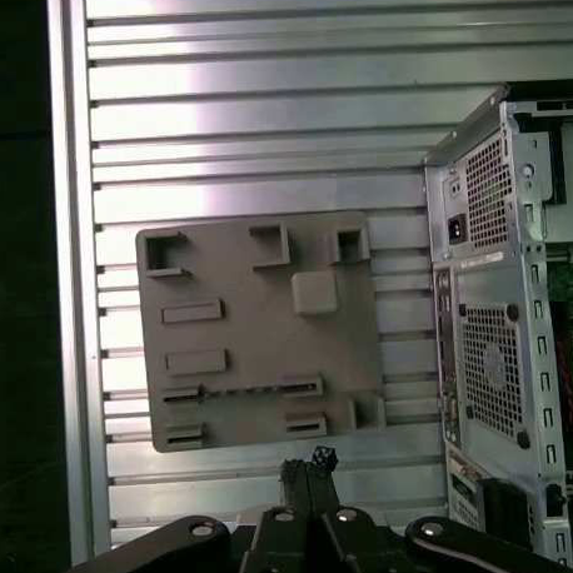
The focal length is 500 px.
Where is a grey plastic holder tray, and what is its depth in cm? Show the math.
Pixel: (260, 338)
Edge pixels: (145, 341), (375, 320)
Apparent size = sqrt((375 - 145)^2 + (341 - 320)^2) = 231 px
True size ≈ 21.5 cm
Depth = focal length * true size / apparent size = 500 * 21.5 / 231 = 46.5 cm
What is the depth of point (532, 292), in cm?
30.1
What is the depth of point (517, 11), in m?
0.484
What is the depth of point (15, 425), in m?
1.270
